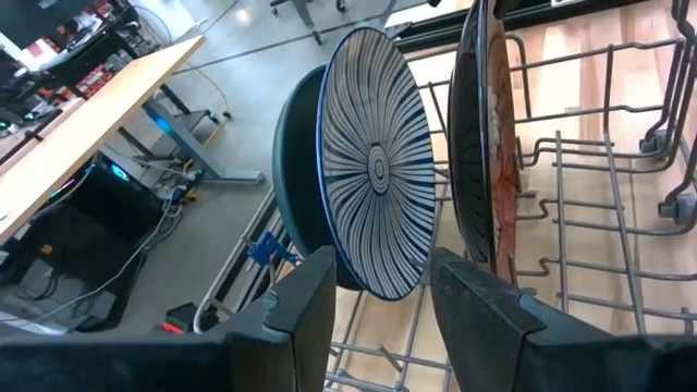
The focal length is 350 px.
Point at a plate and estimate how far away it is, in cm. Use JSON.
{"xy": [374, 137], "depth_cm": 28.8}
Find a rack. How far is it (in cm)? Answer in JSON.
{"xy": [664, 142], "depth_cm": 30.4}
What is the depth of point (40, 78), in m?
2.135
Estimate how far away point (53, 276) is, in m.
1.707
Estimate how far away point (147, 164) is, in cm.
276.3
